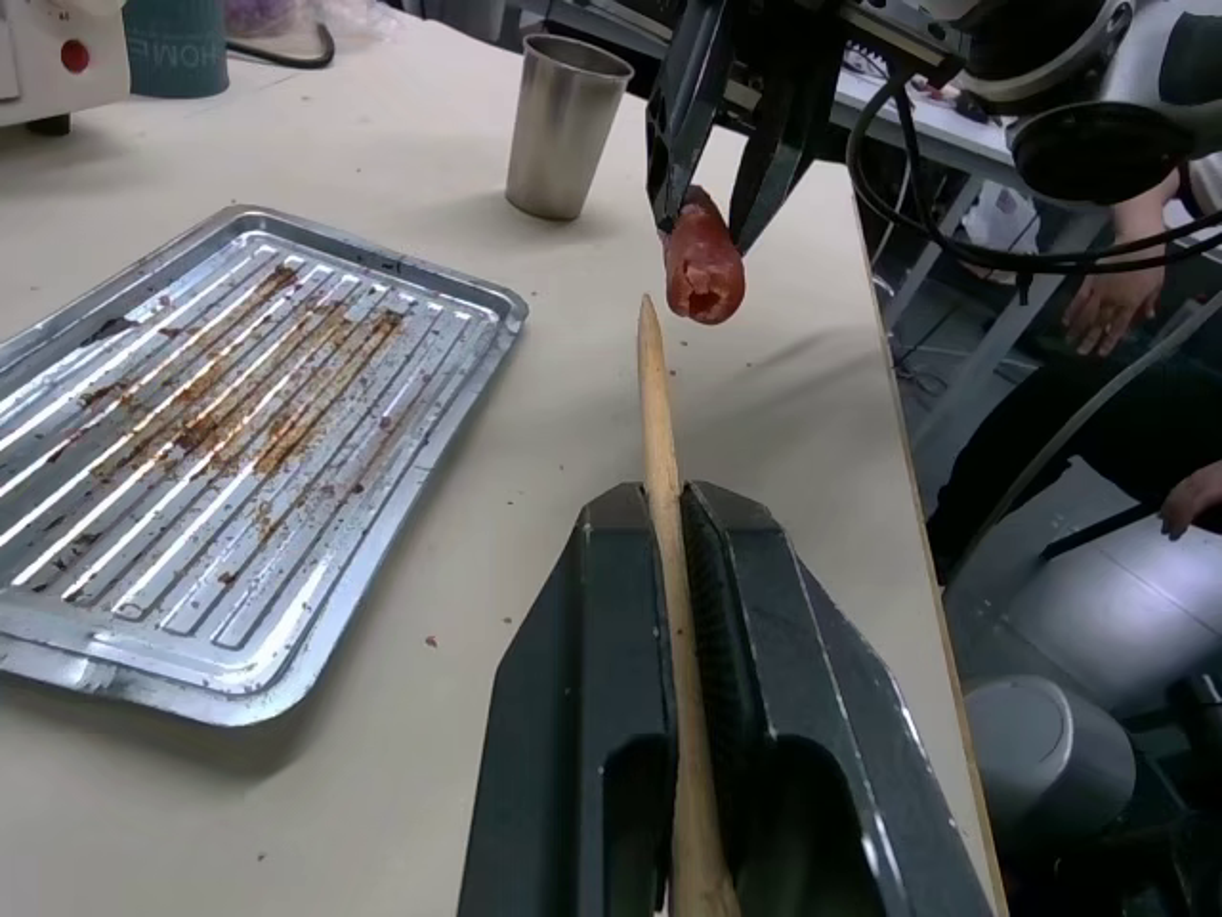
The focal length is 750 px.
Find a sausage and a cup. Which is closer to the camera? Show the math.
Sausage: pixel (707, 281), depth: about 17.1 cm
Cup: pixel (575, 85), depth: about 38.9 cm
Compare the depths: 17.1 < 38.9
Closer to the camera: sausage
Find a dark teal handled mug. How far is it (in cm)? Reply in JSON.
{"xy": [176, 37], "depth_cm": 41.2}
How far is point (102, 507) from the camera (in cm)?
20.4
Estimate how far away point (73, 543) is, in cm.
19.3
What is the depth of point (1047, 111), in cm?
30.0
